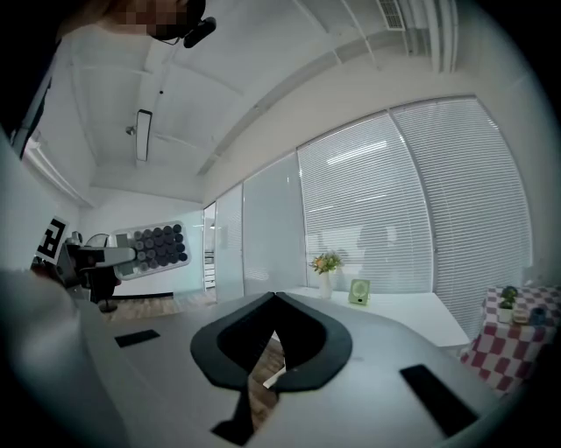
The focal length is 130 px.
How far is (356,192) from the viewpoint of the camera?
3.171 ft

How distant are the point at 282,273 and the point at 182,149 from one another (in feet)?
9.483

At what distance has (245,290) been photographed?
171.6cm

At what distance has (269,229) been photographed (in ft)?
5.008

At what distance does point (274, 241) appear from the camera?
1464 millimetres

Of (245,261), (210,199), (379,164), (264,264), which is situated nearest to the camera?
(379,164)

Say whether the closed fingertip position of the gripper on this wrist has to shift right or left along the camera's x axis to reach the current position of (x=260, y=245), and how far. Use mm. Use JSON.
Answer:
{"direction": "left", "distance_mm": 237}

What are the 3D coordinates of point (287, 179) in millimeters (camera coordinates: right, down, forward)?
(79, -492, 1412)

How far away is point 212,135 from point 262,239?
6.808 ft

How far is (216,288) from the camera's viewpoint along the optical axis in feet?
7.404

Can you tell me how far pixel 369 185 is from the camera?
0.899 m

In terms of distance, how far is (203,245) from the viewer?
2.773 metres

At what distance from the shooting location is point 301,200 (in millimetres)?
1295

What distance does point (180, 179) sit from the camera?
2.608 metres

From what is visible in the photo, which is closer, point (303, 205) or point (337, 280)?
point (337, 280)

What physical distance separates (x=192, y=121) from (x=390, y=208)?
2.795 meters

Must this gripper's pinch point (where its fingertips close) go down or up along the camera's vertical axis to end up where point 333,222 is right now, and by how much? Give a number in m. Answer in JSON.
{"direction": "up", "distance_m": 0.068}

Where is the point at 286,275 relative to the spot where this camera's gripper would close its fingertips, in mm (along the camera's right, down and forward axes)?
(64, 482, 1233)

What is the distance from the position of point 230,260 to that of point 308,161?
5.792 feet

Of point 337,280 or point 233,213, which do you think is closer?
point 337,280

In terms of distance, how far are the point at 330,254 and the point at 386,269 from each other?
1.465 ft

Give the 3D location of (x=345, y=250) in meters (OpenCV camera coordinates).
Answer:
(0.524, 0.212, 0.995)

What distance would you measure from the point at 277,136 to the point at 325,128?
666 millimetres

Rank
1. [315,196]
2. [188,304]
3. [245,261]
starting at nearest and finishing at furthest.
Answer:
1. [315,196]
2. [245,261]
3. [188,304]

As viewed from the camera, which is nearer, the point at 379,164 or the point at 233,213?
the point at 379,164

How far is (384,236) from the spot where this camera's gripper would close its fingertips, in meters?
1.032

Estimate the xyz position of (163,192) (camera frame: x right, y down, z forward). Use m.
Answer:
(-2.568, -0.693, 2.304)
